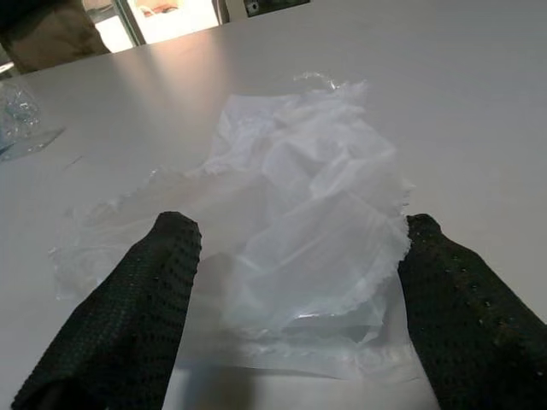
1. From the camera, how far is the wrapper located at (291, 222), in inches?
around 3.6 in
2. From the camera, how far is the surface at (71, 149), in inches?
around 10.8 in
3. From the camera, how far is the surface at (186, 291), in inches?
around 3.5 in
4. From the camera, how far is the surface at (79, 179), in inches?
around 8.8 in
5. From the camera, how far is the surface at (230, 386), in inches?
around 3.5 in
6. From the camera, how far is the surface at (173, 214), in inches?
around 3.7 in
